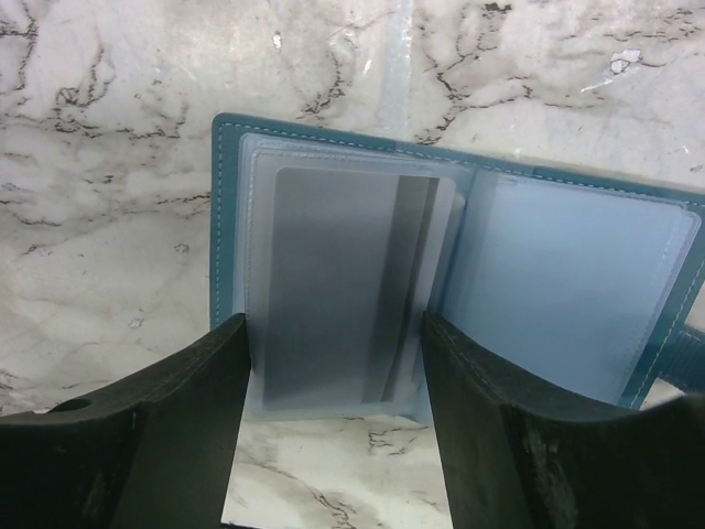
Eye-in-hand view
I'd like the distance from the camera to the surface at x=480, y=368. Give it in cm. Roughly is fine. Answer in JSON.
Answer: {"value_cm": 9}
Tell me how far into the scene the surface at x=674, y=78 sits, measured from the camera. Give it in cm. Roughly is fine. Answer in JSON.
Answer: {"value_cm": 12}
Of the surface at x=238, y=303 and the surface at x=442, y=95, which one is farther from the camera? Answer in JSON.
Answer: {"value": "surface at x=238, y=303"}
What's the distance from my viewpoint to the surface at x=108, y=261, in cm? Roughly is fine. Answer in JSON.
Answer: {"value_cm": 17}
Report the depth value at the surface at x=308, y=492. Give it in cm. Roughly is fine. Answer in JSON.
Answer: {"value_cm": 20}
